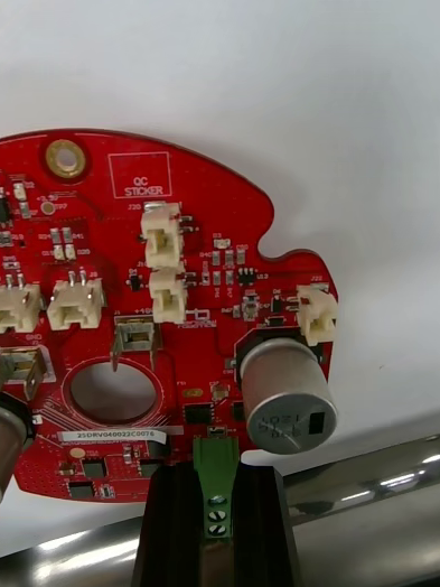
For this image, determine the depth of the surface at (x=198, y=145). Reply in plain English. -> Seen from the camera, the surface at (x=198, y=145) lies at a depth of 83 millimeters.
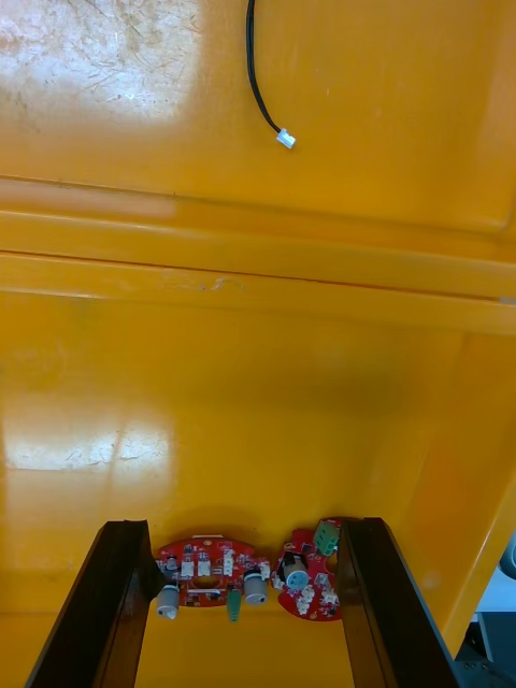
For this image, determine the depth of the surface at (x=160, y=426). Reply in plain English. -> Seen from the camera, the surface at (x=160, y=426) lies at a depth of 256 millimeters.
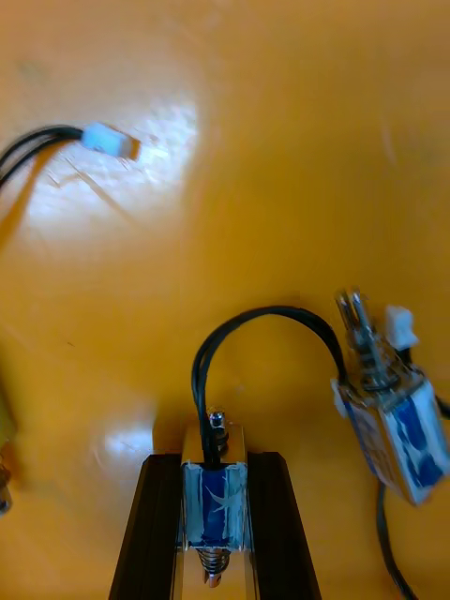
For this image, determine the depth of the surface at (x=24, y=322). Reply in plain English. -> Seen from the camera, the surface at (x=24, y=322) lies at a depth of 94 millimeters.
